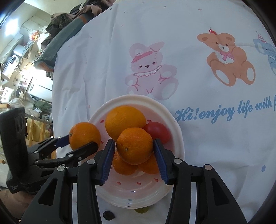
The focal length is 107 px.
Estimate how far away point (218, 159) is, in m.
0.097
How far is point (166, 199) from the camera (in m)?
0.118
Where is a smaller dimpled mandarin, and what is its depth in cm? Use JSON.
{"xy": [134, 145], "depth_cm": 10.6}
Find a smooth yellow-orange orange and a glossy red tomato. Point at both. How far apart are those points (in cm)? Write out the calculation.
Smooth yellow-orange orange: pixel (125, 120), depth ≈ 14.0 cm
Glossy red tomato: pixel (157, 132), depth ≈ 13.6 cm
Offset in the image plane ≈ 4.6 cm
Depth offset = 14.0 - 13.6 = 0.4 cm
Distance = √(offset in the image plane² + depth offset²) = √(4.6² + 0.4²) = 4.6 cm
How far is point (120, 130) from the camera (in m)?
0.141
